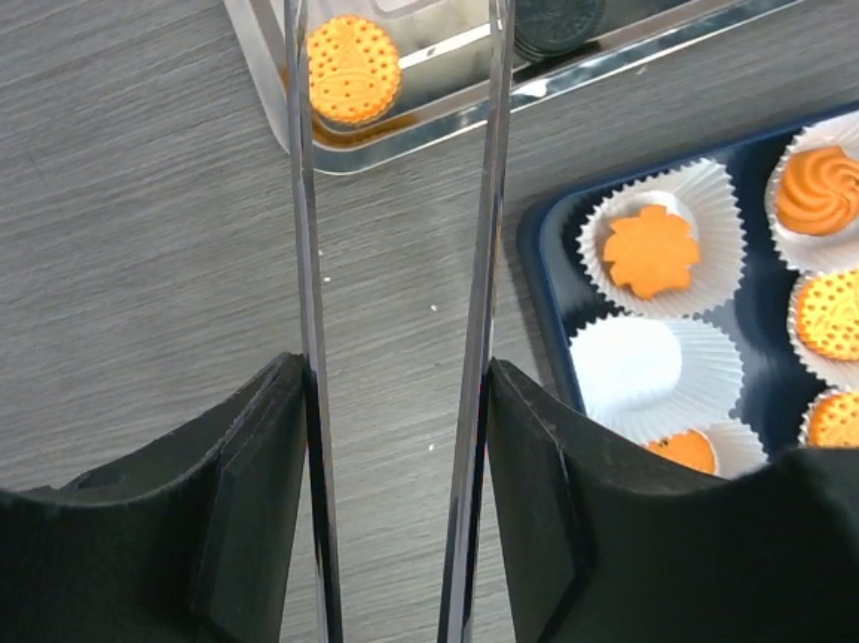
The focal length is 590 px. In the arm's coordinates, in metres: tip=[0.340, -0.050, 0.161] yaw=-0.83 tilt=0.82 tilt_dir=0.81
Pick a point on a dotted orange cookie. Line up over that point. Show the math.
Dotted orange cookie: at (352, 55)
Going straight down, the gripper lands at: (420, 315)
Error right in the image ≈ -0.030 m
Error up in the image ≈ 0.124 m
Image right, in the arm's axes = (cos(yaw), sin(yaw)) = (cos(-0.83), sin(-0.83)) = (0.675, -0.738)
Image up, in the arm's axes = (-sin(yaw), cos(yaw)) = (0.738, 0.675)
Move = error right × image right + error up × image up = -0.030 × (0.675, -0.738) + 0.124 × (0.738, 0.675) = (0.071, 0.106) m
Goal = tip + move = (0.340, -0.050) + (0.071, 0.106) = (0.411, 0.056) m
Distance to move = √(0.071² + 0.106²) = 0.128 m
Lined up before the move (within 0.02 m)? 0.128 ≥ 0.02, so no
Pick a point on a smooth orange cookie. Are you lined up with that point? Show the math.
Smooth orange cookie: at (650, 250)
Going straight down, the gripper lands at: (420, 315)
Error right in the image ≈ 0.108 m
Error up in the image ≈ 0.033 m
Image right, in the arm's axes = (cos(yaw), sin(yaw)) = (cos(-0.83), sin(-0.83)) = (0.675, -0.738)
Image up, in the arm's axes = (-sin(yaw), cos(yaw)) = (0.738, 0.675)
Move = error right × image right + error up × image up = 0.108 × (0.675, -0.738) + 0.033 × (0.738, 0.675) = (0.097, -0.057) m
Goal = tip + move = (0.340, -0.050) + (0.097, -0.057) = (0.437, -0.107) m
Distance to move = √(0.097² + (-0.057)²) = 0.113 m
Lined up (within 0.02 m)? 0.113 ≥ 0.02, so no
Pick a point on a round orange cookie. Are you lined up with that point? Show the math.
Round orange cookie: at (838, 305)
Going straight down, the gripper lands at: (420, 315)
Error right in the image ≈ 0.195 m
Error up in the image ≈ 0.007 m
Image right, in the arm's axes = (cos(yaw), sin(yaw)) = (cos(-0.83), sin(-0.83)) = (0.675, -0.738)
Image up, in the arm's axes = (-sin(yaw), cos(yaw)) = (0.738, 0.675)
Move = error right × image right + error up × image up = 0.195 × (0.675, -0.738) + 0.007 × (0.738, 0.675) = (0.137, -0.139) m
Goal = tip + move = (0.340, -0.050) + (0.137, -0.139) = (0.477, -0.189) m
Distance to move = √(0.137² + (-0.139)²) = 0.195 m
Lined up (within 0.02 m)? 0.195 ≥ 0.02, so no
